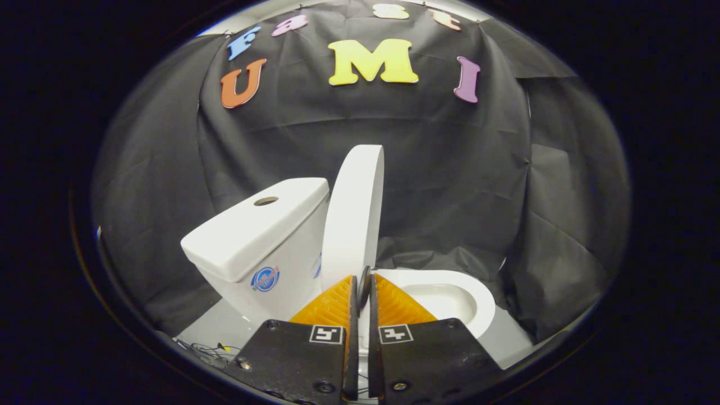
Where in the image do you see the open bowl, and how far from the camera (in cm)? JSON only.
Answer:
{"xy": [450, 298], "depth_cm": 38.9}

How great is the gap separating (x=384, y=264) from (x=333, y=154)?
0.662m

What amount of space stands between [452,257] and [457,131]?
726 millimetres

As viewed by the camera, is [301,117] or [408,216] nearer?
[301,117]

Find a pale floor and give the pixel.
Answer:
(216, 332)

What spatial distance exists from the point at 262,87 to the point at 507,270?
1.458m

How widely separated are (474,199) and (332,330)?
2.791 feet

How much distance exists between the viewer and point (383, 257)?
904 millimetres

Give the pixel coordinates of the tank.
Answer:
[261, 242]

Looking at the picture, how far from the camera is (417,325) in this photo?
66 mm

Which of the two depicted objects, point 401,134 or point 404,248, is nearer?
point 401,134

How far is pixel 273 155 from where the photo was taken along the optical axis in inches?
24.66

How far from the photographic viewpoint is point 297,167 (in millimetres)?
663

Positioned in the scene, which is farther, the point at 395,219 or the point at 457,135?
the point at 395,219

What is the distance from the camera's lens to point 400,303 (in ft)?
0.314

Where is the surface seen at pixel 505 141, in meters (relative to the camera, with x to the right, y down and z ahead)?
(0.601, -0.309, 0.552)

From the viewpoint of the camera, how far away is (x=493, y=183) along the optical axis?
0.657 m

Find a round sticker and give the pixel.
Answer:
(265,279)

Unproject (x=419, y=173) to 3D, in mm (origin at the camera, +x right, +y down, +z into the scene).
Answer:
(225, -147, 724)

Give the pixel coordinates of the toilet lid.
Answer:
[354, 216]

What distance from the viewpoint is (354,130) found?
616 millimetres

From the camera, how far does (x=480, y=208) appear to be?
0.726 metres
